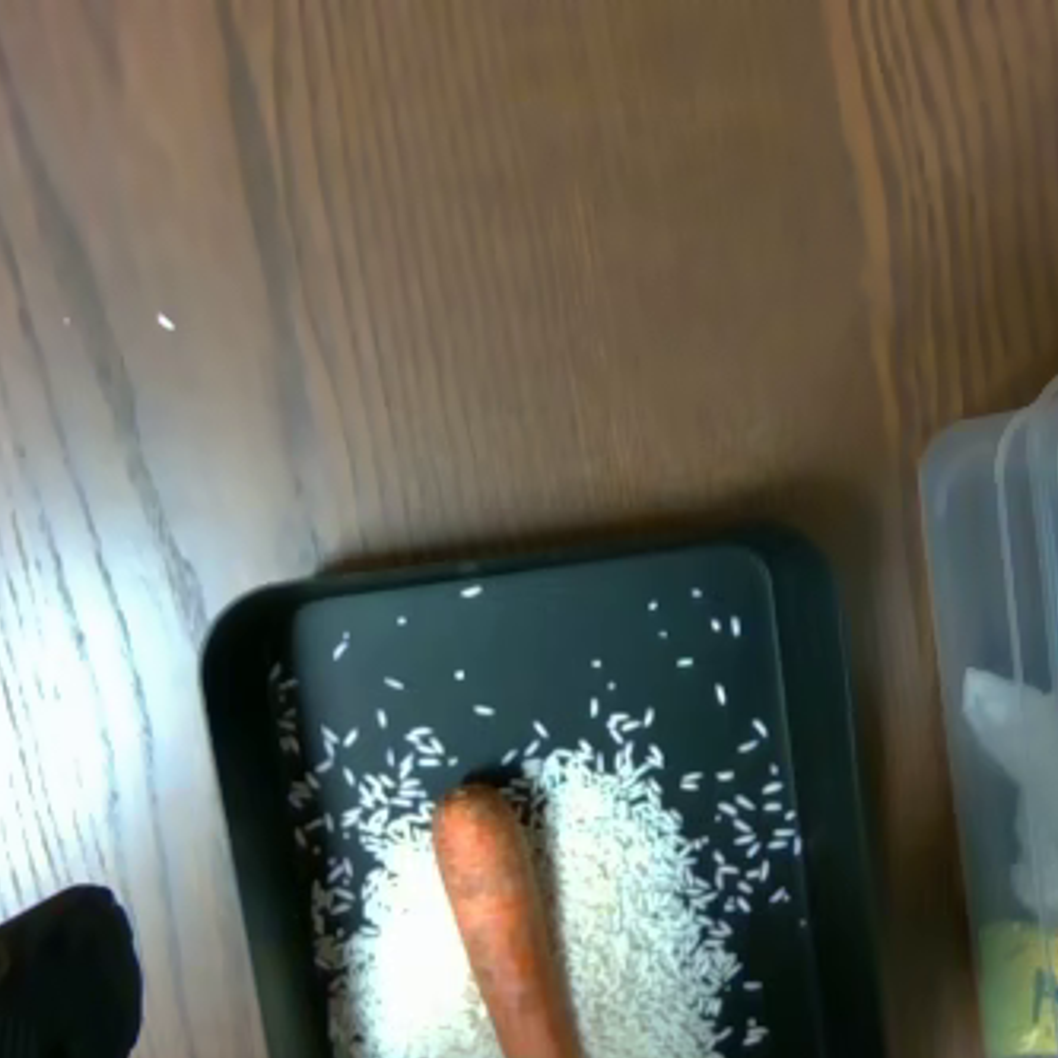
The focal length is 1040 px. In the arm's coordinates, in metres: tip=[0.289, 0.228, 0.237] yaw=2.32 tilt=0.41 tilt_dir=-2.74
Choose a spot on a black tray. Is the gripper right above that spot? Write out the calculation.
Black tray: pixel (551, 614)
Spot straight below the gripper: (494, 621)
Gap right in the image: about 0.019 m
Gap up in the image: about 0.001 m
Image right, in the arm's axes = (cos(yaw), sin(yaw)) = (cos(2.32), sin(2.32)) = (-0.681, 0.732)
Image up, in the arm's axes = (-sin(yaw), cos(yaw)) = (-0.732, -0.681)
Move = gap right * image right + gap up * image up = 0.019 * (-0.681, 0.732) + 0.001 * (-0.732, -0.681) = (-0.014, 0.013) m
Goal = tip + move = (0.289, 0.228) + (-0.014, 0.013) = (0.275, 0.241) m
Distance to move = sqrt((-0.014)^2 + 0.013^2) = 0.019 m
Lined up (within 0.02 m)? 0.019 < 0.02, so yes
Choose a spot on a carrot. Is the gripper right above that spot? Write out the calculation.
Carrot: pixel (481, 846)
Spot straight below the gripper: (494, 621)
Gap right in the image: about -0.005 m
Gap up in the image: about -0.067 m
Image right, in the arm's axes = (cos(yaw), sin(yaw)) = (cos(2.32), sin(2.32)) = (-0.681, 0.732)
Image up, in the arm's axes = (-sin(yaw), cos(yaw)) = (-0.732, -0.681)
Move = gap right * image right + gap up * image up = -0.005 * (-0.681, 0.732) + (-0.067) * (-0.732, -0.681) = (0.052, 0.042) m
Goal = tip + move = (0.289, 0.228) + (0.052, 0.042) = (0.341, 0.270) m
Distance to move = sqrt(0.052^2 + 0.042^2) = 0.067 m
Lined up (within 0.02 m)? 0.067 >= 0.02, so no
